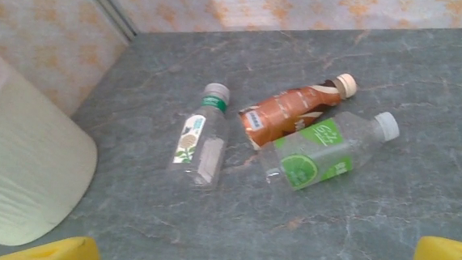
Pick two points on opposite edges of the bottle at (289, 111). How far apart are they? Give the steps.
Real size ≈ 16.2 cm
Edge pixels: (246, 131), (354, 82)
Size in pixels = √((354 - 246)² + (131 - 82)²) = 119 px
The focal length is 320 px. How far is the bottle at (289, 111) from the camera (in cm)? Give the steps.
Depth = focal length · real size / size in pixels = 320 · 16.2 / 119 = 43.6 cm
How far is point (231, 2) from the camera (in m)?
0.61
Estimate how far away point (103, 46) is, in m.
0.76
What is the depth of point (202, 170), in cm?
40.3
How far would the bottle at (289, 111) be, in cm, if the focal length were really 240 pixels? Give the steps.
Depth = focal length · real size / size in pixels = 240 · 16.2 / 119 = 32.7 cm
